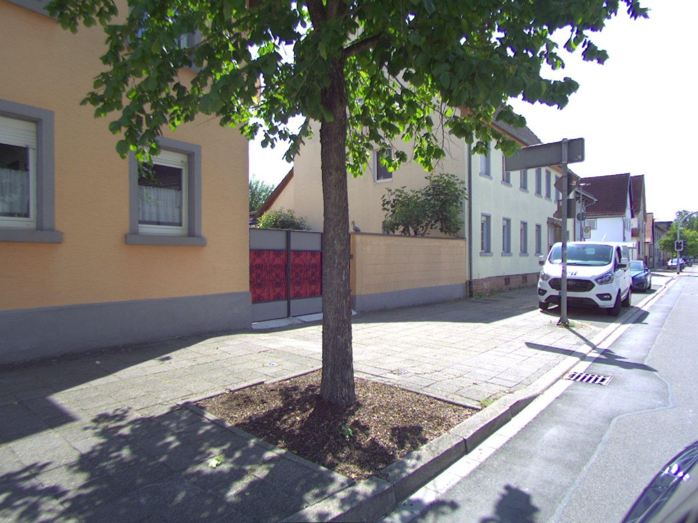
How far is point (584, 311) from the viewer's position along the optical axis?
12.3 meters

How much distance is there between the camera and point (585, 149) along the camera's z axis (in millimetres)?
9566

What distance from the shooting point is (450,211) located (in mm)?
14201

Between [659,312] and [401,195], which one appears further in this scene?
[401,195]

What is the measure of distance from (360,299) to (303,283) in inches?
76.3

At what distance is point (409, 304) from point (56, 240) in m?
9.19

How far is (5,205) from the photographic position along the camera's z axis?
5.26 metres

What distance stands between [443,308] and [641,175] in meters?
62.3

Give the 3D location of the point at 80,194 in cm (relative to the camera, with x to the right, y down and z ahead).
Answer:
(-367, -89, 571)

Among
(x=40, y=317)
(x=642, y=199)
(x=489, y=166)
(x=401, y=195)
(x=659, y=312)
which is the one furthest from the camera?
(x=642, y=199)

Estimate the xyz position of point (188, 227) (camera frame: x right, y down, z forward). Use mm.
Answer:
(-2763, -556, 7287)

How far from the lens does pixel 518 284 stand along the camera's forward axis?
2012 centimetres

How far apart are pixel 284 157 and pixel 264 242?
340 centimetres

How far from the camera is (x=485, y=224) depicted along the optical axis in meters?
17.8

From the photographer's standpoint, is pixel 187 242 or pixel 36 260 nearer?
pixel 36 260

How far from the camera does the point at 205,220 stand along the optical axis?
24.2ft

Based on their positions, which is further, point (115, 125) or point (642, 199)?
point (642, 199)

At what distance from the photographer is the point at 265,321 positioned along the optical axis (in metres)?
8.60

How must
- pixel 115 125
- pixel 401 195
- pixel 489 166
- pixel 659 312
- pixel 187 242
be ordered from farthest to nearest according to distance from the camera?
pixel 489 166 > pixel 401 195 > pixel 659 312 > pixel 187 242 > pixel 115 125

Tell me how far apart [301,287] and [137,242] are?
388 centimetres

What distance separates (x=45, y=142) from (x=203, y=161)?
7.91 ft

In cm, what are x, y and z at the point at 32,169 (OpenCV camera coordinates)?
(-408, -114, 535)

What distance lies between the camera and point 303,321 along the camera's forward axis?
8910 mm
